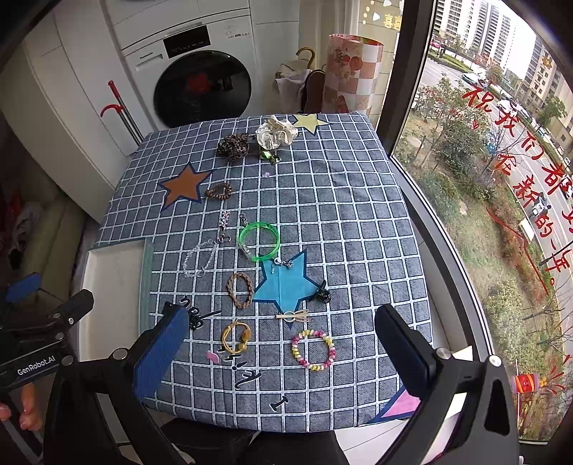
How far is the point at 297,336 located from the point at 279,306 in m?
0.06

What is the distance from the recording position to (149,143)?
1.959 feet

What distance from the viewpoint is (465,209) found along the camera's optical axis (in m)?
0.70

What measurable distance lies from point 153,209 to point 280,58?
3.225 feet

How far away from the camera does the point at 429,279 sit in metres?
0.87

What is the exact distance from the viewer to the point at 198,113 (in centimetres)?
93.5

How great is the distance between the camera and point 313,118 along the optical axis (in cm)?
57.5

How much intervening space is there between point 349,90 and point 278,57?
548mm

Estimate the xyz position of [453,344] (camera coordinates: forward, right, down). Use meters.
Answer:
(0.734, 0.838, 0.486)

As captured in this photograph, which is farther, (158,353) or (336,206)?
(336,206)

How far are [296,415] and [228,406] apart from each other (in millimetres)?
112

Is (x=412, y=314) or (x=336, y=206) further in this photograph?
(x=336, y=206)

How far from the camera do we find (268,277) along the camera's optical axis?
381mm

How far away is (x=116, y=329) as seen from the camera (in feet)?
1.12

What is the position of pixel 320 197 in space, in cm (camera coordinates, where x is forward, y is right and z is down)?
(44.5, 8.2, -9.6)

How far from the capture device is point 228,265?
1.295 feet

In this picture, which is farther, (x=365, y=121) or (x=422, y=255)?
(x=422, y=255)

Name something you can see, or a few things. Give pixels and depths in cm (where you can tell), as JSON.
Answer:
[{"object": "clear chain", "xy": [199, 259]}, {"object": "scrunchies", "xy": [276, 134], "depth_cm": 45.8}, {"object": "bead bracelet", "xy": [313, 350]}, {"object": "yellow ring", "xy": [236, 338]}, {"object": "braided band", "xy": [240, 290]}]
